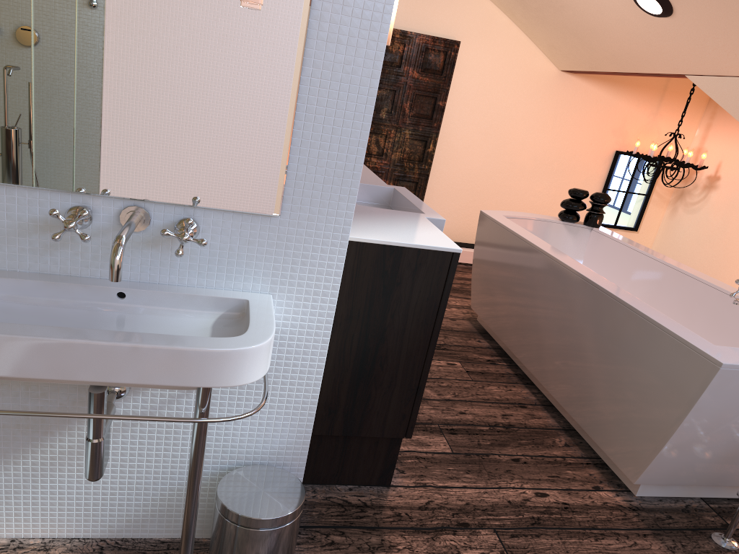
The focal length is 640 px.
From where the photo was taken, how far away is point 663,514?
2275 mm

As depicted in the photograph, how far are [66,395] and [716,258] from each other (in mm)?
4812

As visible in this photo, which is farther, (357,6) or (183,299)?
(183,299)

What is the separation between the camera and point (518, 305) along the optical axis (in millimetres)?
3173

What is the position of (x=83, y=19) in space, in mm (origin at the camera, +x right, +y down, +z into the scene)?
(-540, -535, 1207)

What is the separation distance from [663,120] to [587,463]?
3751 millimetres

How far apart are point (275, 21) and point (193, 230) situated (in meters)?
0.45

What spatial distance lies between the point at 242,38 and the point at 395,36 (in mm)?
3584

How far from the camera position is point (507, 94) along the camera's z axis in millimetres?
4904

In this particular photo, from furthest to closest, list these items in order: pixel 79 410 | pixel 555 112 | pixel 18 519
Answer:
pixel 555 112, pixel 18 519, pixel 79 410

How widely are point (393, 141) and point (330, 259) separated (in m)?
3.52

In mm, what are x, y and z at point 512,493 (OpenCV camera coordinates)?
(500, 671, 2244)

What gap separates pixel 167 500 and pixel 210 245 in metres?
0.74

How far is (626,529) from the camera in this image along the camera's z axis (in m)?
2.16

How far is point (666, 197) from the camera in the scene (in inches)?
216

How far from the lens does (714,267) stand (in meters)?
4.92

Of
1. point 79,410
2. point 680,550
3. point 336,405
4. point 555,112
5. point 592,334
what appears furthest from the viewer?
point 555,112

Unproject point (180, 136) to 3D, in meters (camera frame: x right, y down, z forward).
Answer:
(-0.39, -0.34, 1.31)

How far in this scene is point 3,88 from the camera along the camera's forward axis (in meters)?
1.22

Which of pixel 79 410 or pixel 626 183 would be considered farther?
pixel 626 183

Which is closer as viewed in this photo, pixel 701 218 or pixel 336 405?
pixel 336 405

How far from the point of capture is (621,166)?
5.29 meters

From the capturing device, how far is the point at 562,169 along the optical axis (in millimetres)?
5216
